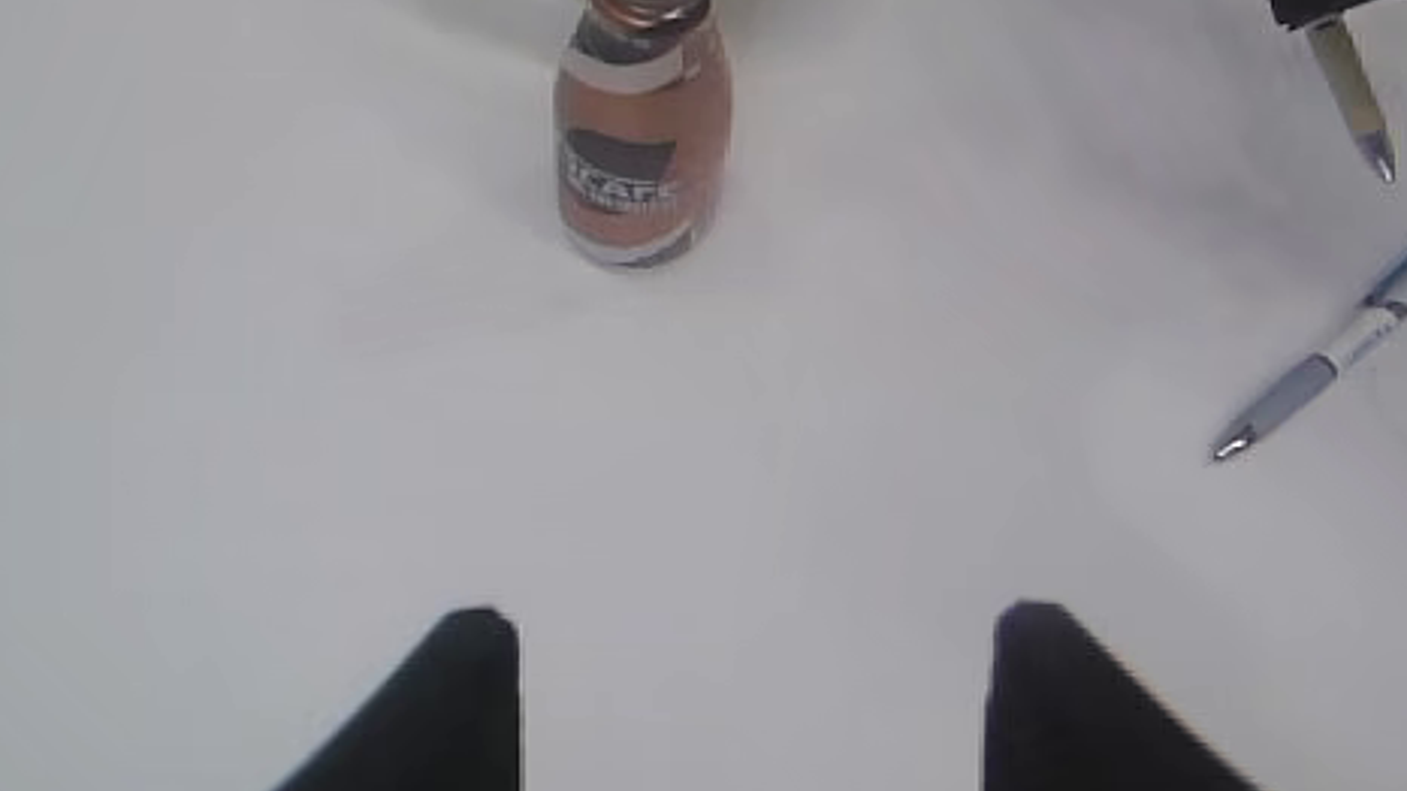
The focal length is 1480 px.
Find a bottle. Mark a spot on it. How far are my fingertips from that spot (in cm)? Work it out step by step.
Where the fingertips would meet: at (753, 712), depth ≈ 12.0 cm
Bottle: at (647, 76), depth ≈ 42.8 cm
Ahead = object depth - fingertip depth = 42.8 - 12.0 = 30.8 cm
Right of the fingertips ≈ -2.5 cm
Down from the fingertips ≈ -10.2 cm
Straight-line distance = √(ahead² + right² + down²) = √(30.8² + (-2.5)² + (-10.2)²) = 32.5 cm
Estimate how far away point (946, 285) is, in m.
0.535
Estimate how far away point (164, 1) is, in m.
0.553
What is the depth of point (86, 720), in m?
0.455
